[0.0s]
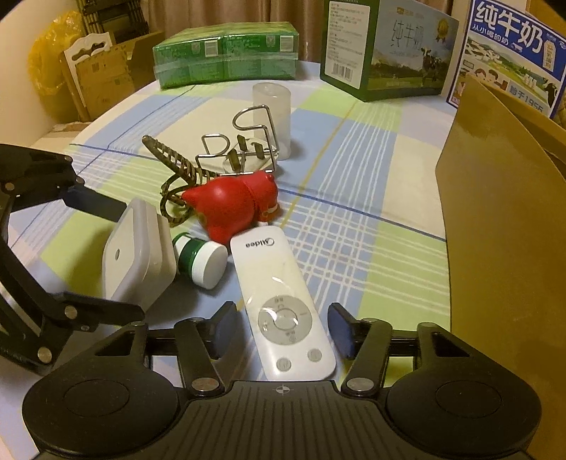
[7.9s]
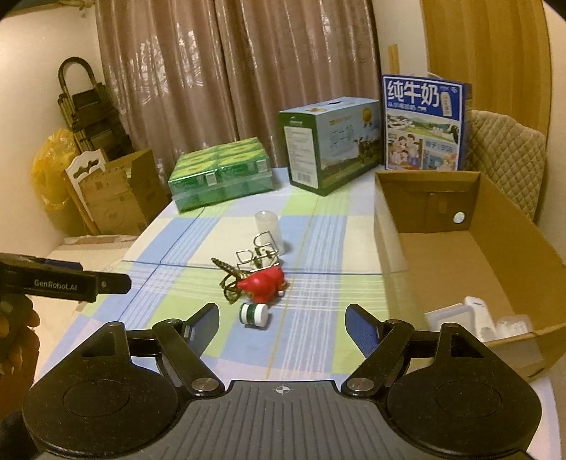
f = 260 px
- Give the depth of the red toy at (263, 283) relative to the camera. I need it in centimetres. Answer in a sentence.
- The red toy at (263, 283) appears at a camera distance of 38.3 cm.
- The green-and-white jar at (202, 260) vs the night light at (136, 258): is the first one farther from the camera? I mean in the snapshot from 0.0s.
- yes
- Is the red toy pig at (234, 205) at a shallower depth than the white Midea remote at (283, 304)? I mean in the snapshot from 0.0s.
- no
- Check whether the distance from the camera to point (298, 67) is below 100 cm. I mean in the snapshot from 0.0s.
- yes
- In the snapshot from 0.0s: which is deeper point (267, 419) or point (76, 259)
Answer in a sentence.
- Comparing point (76, 259) and point (267, 419), the more distant object is point (76, 259).
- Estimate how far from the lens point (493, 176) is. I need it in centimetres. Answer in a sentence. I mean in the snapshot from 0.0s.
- From the look of it, point (493, 176) is 13.3 cm from the camera.
